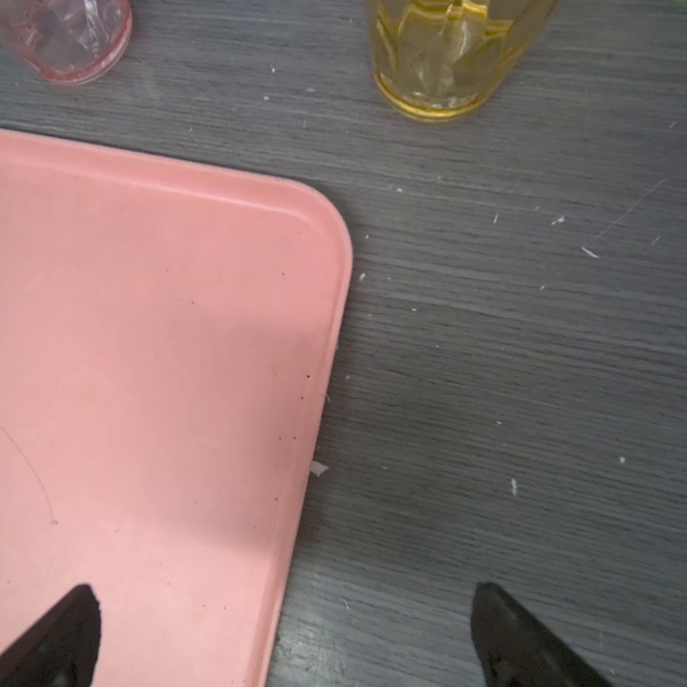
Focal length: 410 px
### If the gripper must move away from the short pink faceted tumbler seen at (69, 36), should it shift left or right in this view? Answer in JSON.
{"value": "right"}

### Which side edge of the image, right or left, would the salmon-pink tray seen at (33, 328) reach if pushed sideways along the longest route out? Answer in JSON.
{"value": "right"}

